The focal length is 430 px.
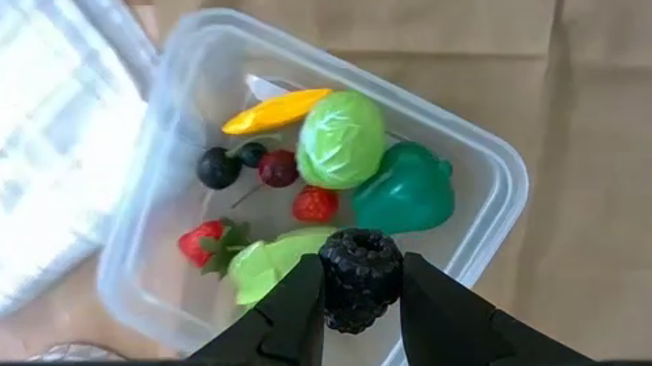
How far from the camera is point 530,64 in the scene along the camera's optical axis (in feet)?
0.73

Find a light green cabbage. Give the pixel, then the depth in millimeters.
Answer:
(343, 137), 198 millimeters

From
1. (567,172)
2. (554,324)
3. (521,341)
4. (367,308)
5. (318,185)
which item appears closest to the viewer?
(521,341)

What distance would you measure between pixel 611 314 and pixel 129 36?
0.32 m

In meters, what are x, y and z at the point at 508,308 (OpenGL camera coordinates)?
(0.115, -0.079, -0.262)

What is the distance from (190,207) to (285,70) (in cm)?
10.0

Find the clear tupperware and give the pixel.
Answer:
[500, 162]

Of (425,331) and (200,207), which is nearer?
(425,331)

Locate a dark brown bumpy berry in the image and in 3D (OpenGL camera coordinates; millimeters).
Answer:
(361, 268), at (8, -19, -95)

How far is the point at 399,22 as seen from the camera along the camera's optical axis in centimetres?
22.6

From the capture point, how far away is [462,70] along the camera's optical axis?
228 millimetres

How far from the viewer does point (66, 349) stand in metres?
0.30

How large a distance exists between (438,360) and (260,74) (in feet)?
0.65

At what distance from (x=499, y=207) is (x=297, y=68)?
14.0cm

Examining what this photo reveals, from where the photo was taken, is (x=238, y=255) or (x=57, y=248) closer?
(x=238, y=255)

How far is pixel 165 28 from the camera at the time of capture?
9.53 inches

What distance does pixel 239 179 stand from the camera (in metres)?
0.26

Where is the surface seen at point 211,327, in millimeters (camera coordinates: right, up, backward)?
(-81, -102, -296)

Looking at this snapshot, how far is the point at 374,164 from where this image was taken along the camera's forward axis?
0.20m

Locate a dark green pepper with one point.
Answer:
(413,192)

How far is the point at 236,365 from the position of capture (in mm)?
35
